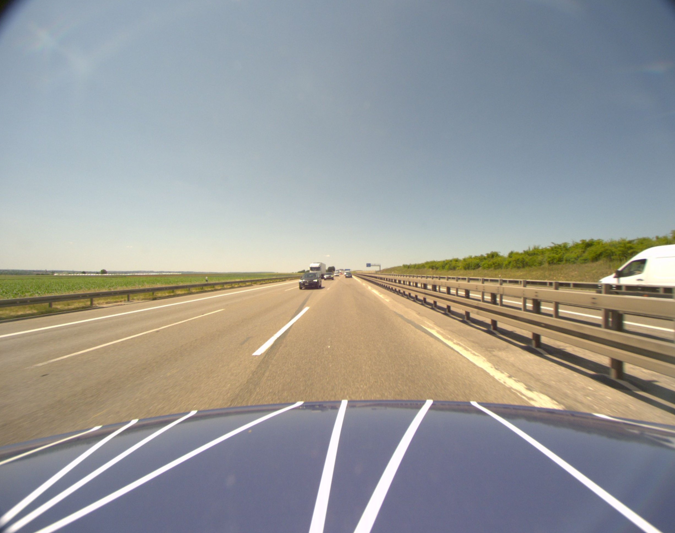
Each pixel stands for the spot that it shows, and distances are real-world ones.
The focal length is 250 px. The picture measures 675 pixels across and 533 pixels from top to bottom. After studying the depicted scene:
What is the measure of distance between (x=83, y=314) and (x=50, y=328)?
402 cm

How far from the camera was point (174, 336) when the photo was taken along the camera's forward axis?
7080 millimetres

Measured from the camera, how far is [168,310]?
40.6ft

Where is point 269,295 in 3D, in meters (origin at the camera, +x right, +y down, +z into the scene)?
(-5.15, 2.23, 19.31)

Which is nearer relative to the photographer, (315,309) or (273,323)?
(273,323)

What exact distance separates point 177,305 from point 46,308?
492 cm

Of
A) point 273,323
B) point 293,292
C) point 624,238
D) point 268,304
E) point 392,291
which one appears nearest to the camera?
point 273,323

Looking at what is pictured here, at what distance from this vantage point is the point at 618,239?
3038 cm

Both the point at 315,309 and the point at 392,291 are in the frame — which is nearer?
the point at 315,309

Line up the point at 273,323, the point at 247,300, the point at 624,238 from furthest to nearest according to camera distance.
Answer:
the point at 624,238
the point at 247,300
the point at 273,323

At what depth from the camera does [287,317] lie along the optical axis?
9446 millimetres

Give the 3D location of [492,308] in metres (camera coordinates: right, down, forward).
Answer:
(6.54, 1.77, 10.31)

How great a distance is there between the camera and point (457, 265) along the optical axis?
226 ft

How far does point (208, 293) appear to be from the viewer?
75.0 feet

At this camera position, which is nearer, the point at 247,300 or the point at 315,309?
the point at 315,309

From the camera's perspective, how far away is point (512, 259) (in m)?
45.1

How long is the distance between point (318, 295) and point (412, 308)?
27.9ft

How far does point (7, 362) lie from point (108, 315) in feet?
23.4

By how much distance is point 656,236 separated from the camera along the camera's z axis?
27.4 m

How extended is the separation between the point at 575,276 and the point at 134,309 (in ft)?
144

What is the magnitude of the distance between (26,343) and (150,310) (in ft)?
19.4

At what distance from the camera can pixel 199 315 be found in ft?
34.4

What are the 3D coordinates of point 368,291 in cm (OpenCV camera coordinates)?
(243, 201, 1961)
